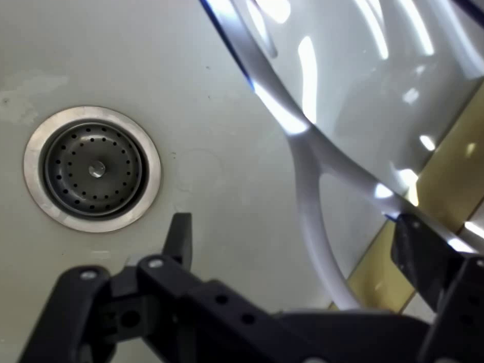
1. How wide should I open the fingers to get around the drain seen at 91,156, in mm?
Around 109 mm
